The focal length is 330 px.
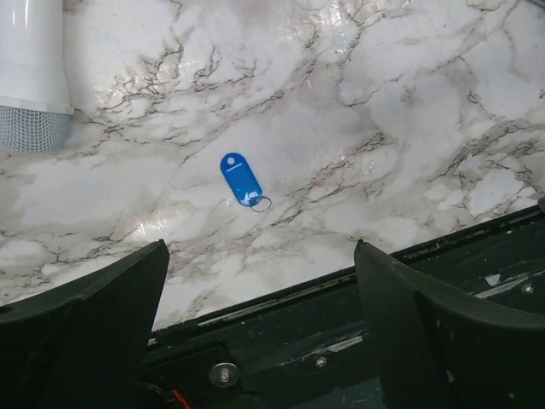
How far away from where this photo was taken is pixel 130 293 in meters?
0.112

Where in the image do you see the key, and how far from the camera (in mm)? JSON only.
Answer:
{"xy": [240, 179], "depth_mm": 281}

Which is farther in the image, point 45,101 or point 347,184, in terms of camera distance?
point 347,184

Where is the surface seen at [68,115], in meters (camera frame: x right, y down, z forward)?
(-0.142, -0.064, 0.228)

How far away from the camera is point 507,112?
30.0 centimetres

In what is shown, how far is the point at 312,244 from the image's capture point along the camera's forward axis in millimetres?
312

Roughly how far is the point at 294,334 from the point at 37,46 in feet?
1.029

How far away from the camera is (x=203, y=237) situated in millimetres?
294

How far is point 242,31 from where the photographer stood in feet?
0.816

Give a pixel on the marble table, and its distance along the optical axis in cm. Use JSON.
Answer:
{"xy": [383, 102], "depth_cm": 28.1}

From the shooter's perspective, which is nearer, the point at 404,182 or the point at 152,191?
the point at 152,191

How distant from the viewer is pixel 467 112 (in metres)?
0.294

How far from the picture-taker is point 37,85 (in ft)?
0.667

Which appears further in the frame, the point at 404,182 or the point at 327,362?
the point at 327,362

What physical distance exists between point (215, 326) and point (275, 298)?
0.065 metres

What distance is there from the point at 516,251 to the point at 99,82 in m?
0.425

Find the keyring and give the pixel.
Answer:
(261, 204)

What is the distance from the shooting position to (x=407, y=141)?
0.294 metres

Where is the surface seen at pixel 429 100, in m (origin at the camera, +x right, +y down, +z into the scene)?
(0.134, -0.093, 0.286)

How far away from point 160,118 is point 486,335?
10.02 inches
